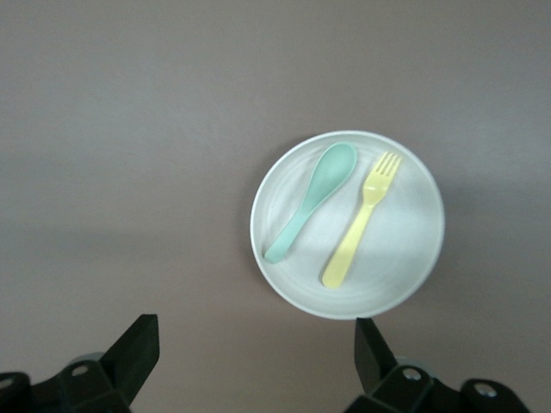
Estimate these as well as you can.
**Please tell me the depth of the fork as seen from the camera. No need to be exact. Write numbers in words.**
Fourteen inches

**Let me know whether the plate exceeds 10 inches in width.**
No

